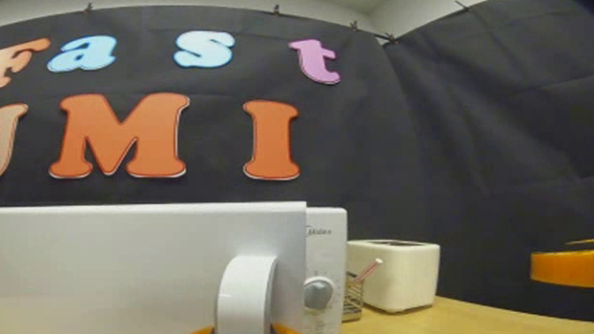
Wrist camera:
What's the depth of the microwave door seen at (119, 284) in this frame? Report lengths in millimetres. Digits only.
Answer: 140
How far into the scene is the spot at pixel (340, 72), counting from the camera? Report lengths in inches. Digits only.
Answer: 37
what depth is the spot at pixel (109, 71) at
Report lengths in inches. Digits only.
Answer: 27
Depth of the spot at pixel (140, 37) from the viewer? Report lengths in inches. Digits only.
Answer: 30
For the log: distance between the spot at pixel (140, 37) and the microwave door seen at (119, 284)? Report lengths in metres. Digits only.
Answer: 0.90
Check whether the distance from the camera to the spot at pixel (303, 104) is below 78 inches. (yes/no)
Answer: Yes.
